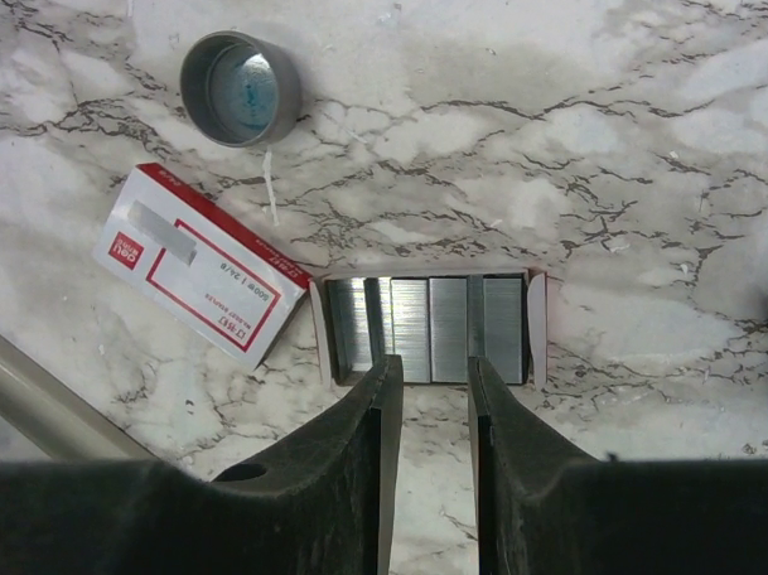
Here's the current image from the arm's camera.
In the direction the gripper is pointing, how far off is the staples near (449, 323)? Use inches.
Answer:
For the fingertips to be even with the staples near (449, 323), the arm must advance 1.3 inches.
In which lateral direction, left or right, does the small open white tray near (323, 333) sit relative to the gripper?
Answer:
The side of the gripper that the small open white tray near (323, 333) is on is the left.
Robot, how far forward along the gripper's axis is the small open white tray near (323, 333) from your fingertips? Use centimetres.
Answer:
In the gripper's forward direction, the gap from the tips to the small open white tray near (323, 333) measures 3.3 centimetres.
